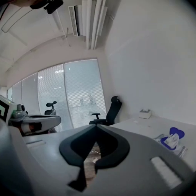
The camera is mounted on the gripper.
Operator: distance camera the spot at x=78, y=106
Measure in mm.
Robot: about 1546 mm
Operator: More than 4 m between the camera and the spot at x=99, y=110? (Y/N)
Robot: N
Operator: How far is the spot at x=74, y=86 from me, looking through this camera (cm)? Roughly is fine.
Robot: about 153 cm
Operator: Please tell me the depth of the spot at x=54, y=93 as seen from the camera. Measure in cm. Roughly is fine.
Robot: about 145 cm
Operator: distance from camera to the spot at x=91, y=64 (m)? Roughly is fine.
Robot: about 1.59 m
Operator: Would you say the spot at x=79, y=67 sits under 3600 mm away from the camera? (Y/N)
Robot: Y
